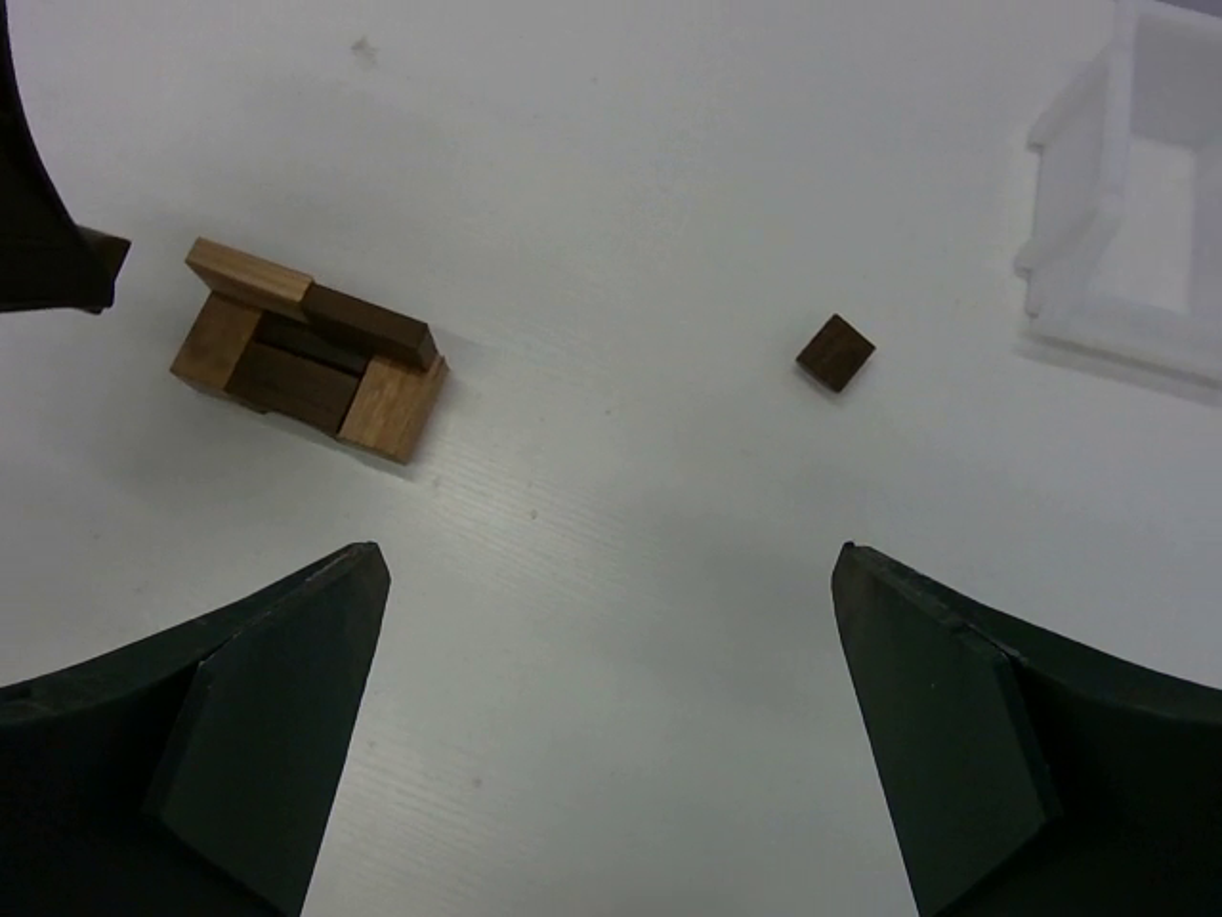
Question: Does the small loose dark block at (837, 354) sit sideways between the tower and the image's right edge?
Answer: yes

Question: Which side of the frame should the arm head for if it wants to touch the tower: right or left?
Answer: left

